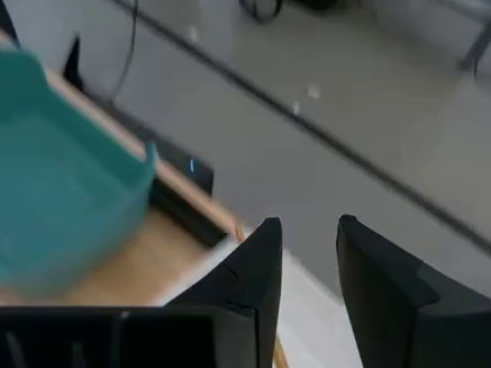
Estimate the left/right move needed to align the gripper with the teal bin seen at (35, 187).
left 23 cm

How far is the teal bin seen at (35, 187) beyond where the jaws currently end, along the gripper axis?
20 cm

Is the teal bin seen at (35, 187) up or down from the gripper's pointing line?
down

